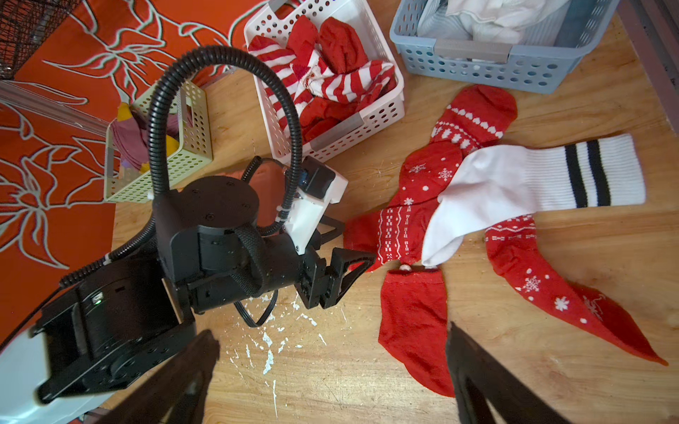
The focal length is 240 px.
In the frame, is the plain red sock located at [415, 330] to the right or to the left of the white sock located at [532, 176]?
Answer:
left
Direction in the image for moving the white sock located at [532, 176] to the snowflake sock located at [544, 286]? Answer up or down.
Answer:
down
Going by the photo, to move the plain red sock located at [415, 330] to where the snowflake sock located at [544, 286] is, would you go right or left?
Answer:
right
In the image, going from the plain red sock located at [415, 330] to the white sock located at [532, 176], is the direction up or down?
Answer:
up
